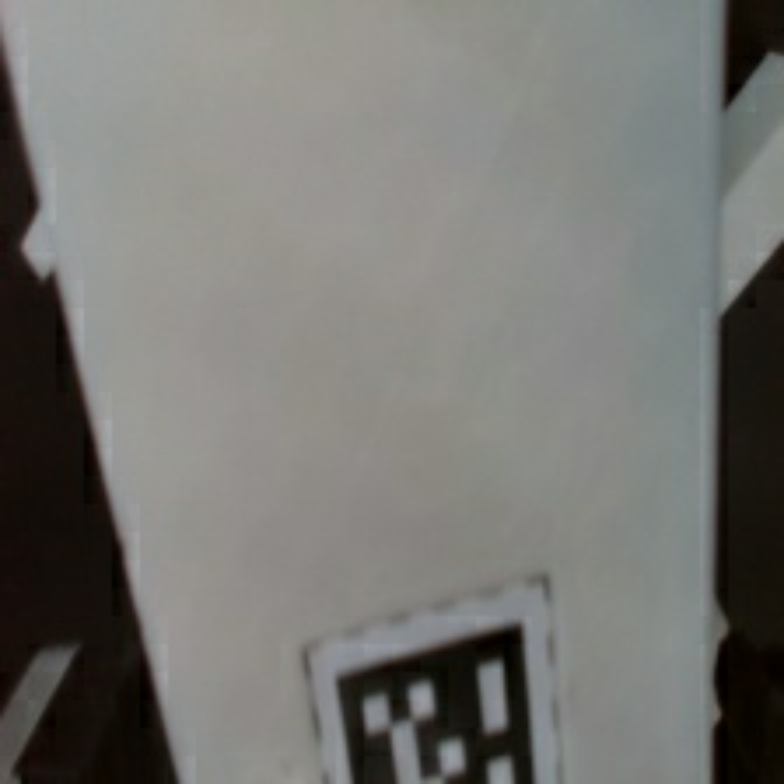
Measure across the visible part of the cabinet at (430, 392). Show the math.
True size ≈ 5.4 cm
Endpoints: (89, 392), (712, 392)
Size in the image = 712 − 89 = 623 px
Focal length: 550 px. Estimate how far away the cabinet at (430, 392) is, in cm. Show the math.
Depth = focal length × true size ÷ size in the image = 550 × 5.4 ÷ 623 = 4.8 cm
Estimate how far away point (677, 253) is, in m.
0.049
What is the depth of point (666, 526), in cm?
5.5
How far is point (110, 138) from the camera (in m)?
0.039
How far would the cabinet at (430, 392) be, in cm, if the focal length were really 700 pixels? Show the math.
Depth = focal length × true size ÷ size in the image = 700 × 5.4 ÷ 623 = 6.1 cm
